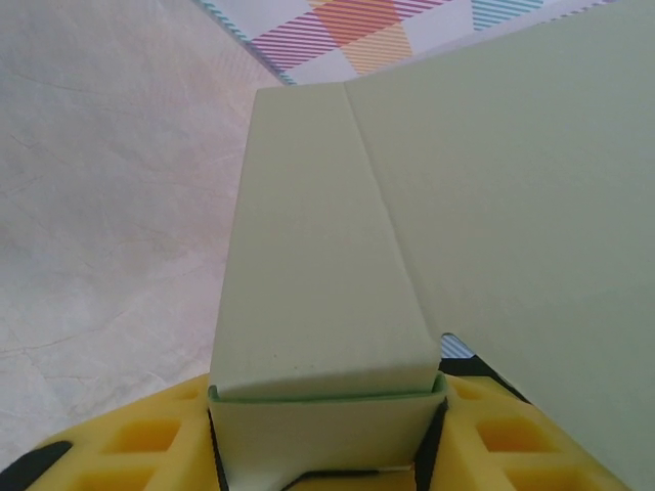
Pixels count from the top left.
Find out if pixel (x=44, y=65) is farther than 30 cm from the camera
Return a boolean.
False
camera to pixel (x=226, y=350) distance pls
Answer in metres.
That's 0.067 m.
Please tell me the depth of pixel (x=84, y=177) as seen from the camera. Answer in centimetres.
About 24.0 cm from the camera.
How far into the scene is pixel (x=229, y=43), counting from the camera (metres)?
0.437 m from the camera.
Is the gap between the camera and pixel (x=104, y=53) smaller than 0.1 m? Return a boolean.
False
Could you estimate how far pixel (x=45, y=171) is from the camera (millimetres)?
Looks like 218 mm.
